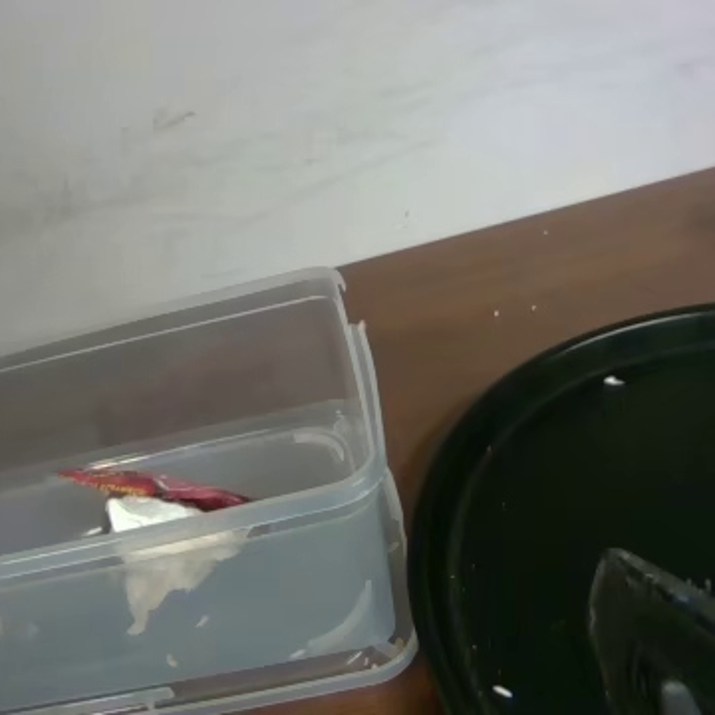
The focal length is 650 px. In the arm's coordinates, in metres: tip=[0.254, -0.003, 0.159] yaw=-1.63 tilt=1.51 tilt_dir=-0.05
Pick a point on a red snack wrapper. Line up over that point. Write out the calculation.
Red snack wrapper: pixel (124, 483)
Where the gripper would land: below the picture
Error right in the picture ≈ -0.118 m
Error up in the picture ≈ 0.202 m
Picture right, in the arm's axes = (cos(yaw), sin(yaw)) = (cos(-1.63), sin(-1.63)) = (-0.059, -0.998)
Picture up, in the arm's axes = (-sin(yaw), cos(yaw)) = (0.998, -0.059)
Move = error right × picture right + error up × picture up = -0.118 × (-0.059, -0.998) + 0.202 × (0.998, -0.059) = (0.209, 0.106) m
Target = tip + move = (0.254, -0.003) + (0.209, 0.106) = (0.463, 0.103) m
Length of the move = √(0.209² + 0.106²) = 0.234 m
Already lined up (within 0.02 m)? 0.234 ≥ 0.02, so no
